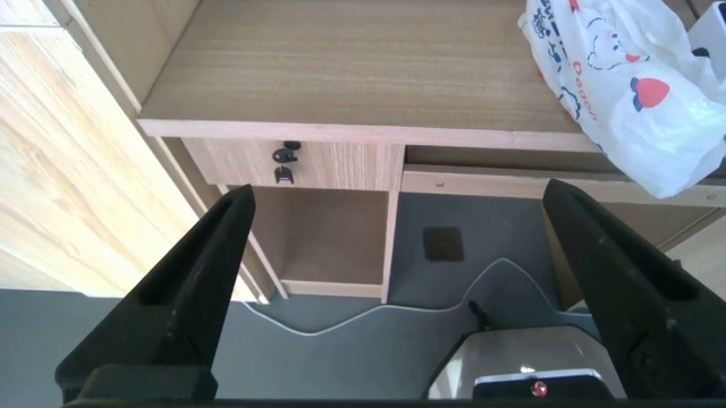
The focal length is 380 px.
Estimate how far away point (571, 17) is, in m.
0.38
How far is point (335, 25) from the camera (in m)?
0.53
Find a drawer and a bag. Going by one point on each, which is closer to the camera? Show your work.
Drawer: pixel (336, 166), depth ≈ 50.6 cm
Bag: pixel (641, 92), depth ≈ 32.2 cm
Comparison: 32.2 < 50.6
Answer: bag
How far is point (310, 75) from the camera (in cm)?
46.9
